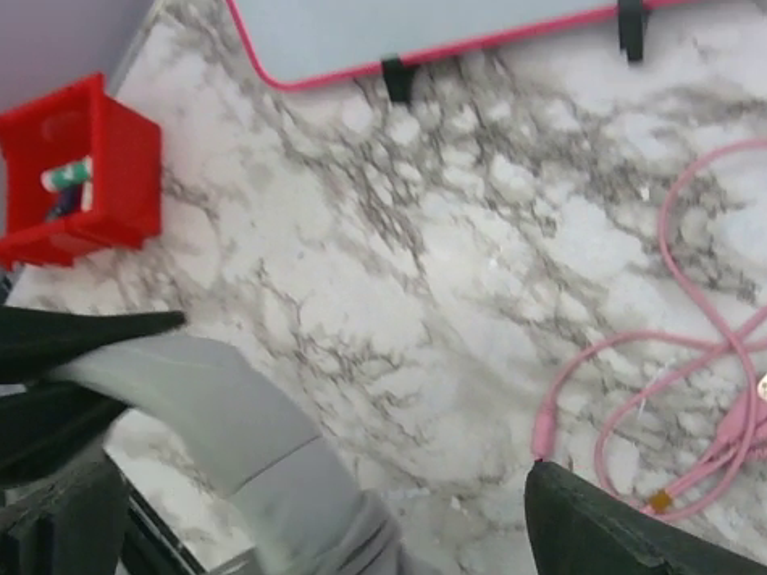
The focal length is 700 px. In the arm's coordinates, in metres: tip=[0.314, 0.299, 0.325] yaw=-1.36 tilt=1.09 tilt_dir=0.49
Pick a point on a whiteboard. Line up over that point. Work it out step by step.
Whiteboard: at (320, 41)
Spot straight below the gripper: (585, 487)
Error right in the picture ≈ -0.148 m
Error up in the picture ≈ 0.310 m
Picture right, in the arm's axes = (cos(yaw), sin(yaw)) = (cos(-1.36), sin(-1.36)) = (0.209, -0.978)
Picture up, in the arm's axes = (-sin(yaw), cos(yaw)) = (0.978, 0.209)
Move = error right × picture right + error up × picture up = -0.148 × (0.209, -0.978) + 0.310 × (0.978, 0.209) = (0.272, 0.210) m
New position = tip + move = (0.314, 0.299) + (0.272, 0.210) = (0.586, 0.509) m
Distance to move = √(0.272² + 0.210²) = 0.344 m
Lined up already (within 0.02 m)? 0.344 ≥ 0.02, so no
